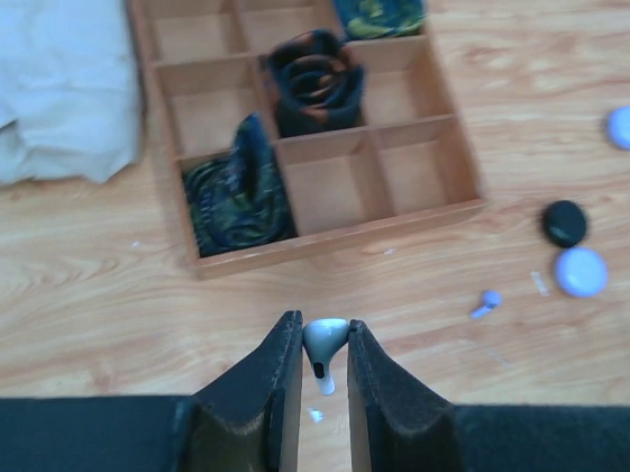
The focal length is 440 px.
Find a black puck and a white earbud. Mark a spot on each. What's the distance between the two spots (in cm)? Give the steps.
Black puck: at (563, 218), depth ≈ 42.9 cm
White earbud: at (326, 334), depth ≈ 13.8 cm
Difference across the image ≈ 24.4 cm
Depth difference = 42.9 - 13.8 = 29.1 cm
Distance = √(difference across the image² + depth difference²) = √(24.4² + 29.1²) = 38.0 cm
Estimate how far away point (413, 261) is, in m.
0.410
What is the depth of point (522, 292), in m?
0.425
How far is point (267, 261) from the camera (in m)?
0.363
